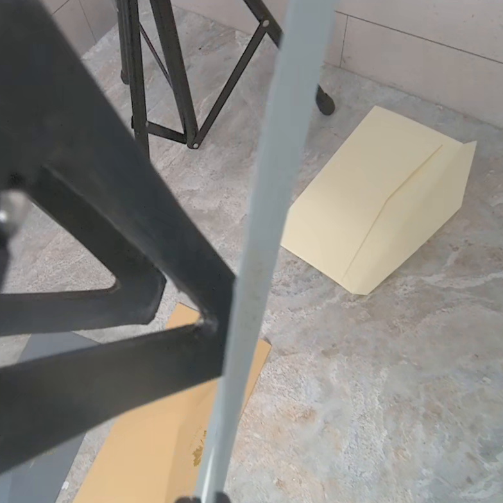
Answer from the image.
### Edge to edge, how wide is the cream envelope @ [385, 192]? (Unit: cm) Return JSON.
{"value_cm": 14.1}

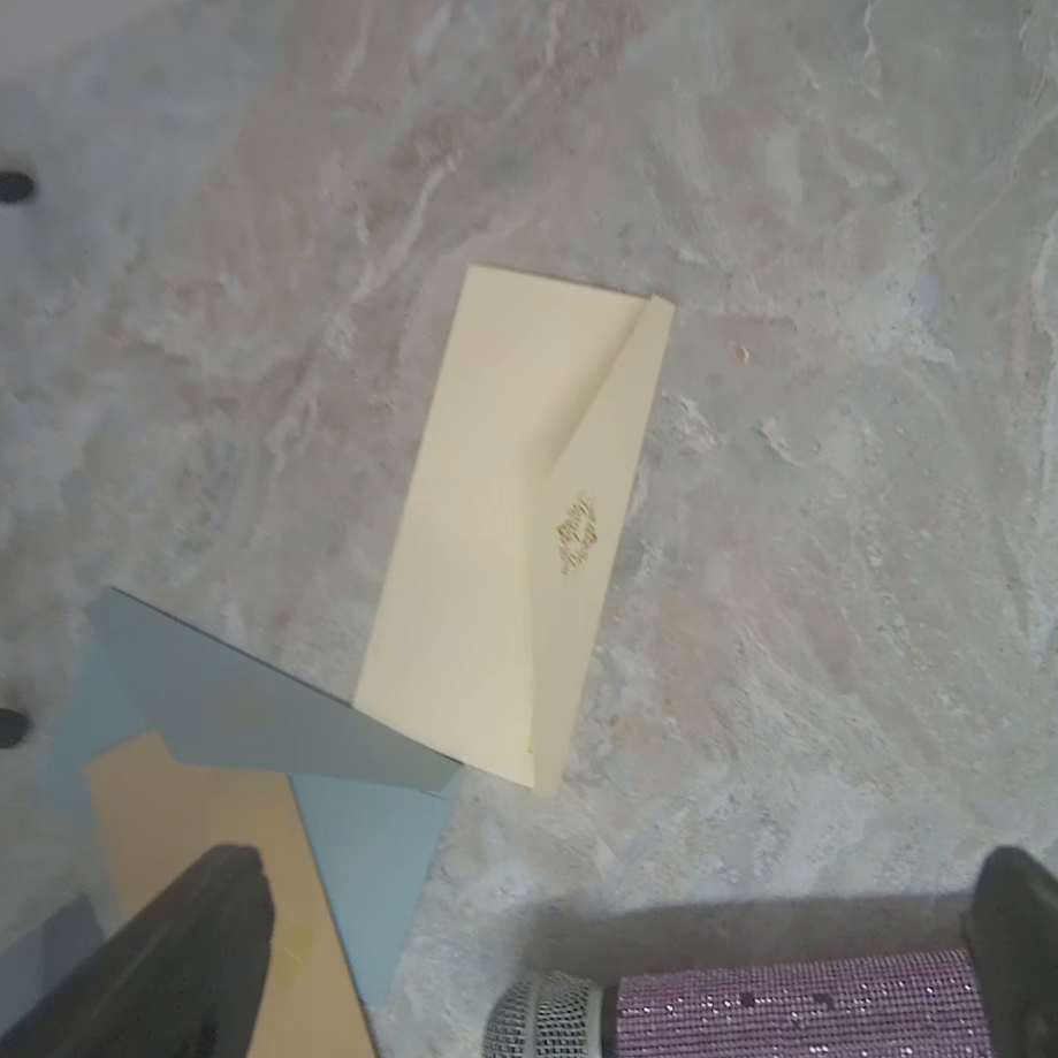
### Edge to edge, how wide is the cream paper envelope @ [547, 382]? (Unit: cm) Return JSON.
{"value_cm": 11.0}

